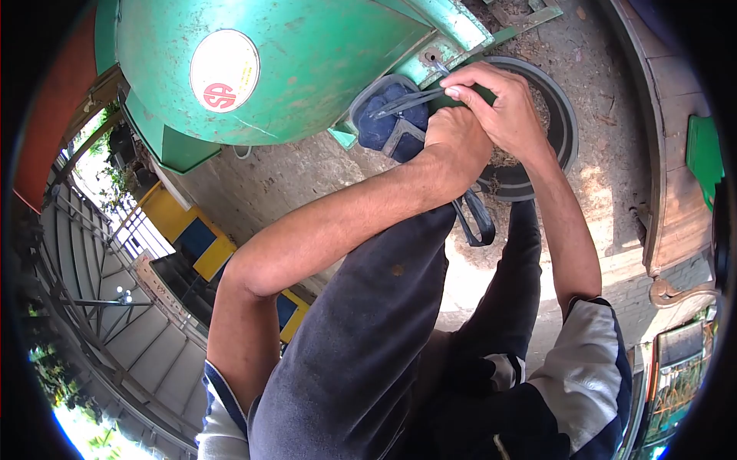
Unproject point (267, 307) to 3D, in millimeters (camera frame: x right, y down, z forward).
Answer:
(-109, 74, 222)

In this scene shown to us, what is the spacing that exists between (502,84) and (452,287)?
187.8 cm

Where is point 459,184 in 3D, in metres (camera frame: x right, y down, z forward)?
(0.089, -0.053, 0.224)

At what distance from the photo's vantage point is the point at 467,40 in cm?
17.2

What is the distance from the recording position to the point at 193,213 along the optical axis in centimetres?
415.8

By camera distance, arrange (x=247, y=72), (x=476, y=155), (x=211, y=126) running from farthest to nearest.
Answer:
1. (x=476, y=155)
2. (x=211, y=126)
3. (x=247, y=72)

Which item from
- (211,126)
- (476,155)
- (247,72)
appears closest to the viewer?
(247,72)

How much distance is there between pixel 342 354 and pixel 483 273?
5.626 feet

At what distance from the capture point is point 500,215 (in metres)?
1.144

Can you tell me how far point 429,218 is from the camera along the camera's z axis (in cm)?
25.8

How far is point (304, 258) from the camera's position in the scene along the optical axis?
218 mm

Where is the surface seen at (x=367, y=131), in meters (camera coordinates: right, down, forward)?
(-0.005, -0.133, 0.281)

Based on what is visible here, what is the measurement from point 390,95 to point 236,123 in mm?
170

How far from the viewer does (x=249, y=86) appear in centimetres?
14.7

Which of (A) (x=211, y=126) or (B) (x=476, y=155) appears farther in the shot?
(B) (x=476, y=155)

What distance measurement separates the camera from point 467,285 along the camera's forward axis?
1759 mm

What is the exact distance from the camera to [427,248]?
22.5 cm

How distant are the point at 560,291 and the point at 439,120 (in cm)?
30.4

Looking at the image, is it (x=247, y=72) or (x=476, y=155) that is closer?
(x=247, y=72)

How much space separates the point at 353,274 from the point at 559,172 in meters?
0.261

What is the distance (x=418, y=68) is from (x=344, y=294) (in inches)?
10.21

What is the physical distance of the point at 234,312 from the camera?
0.195m
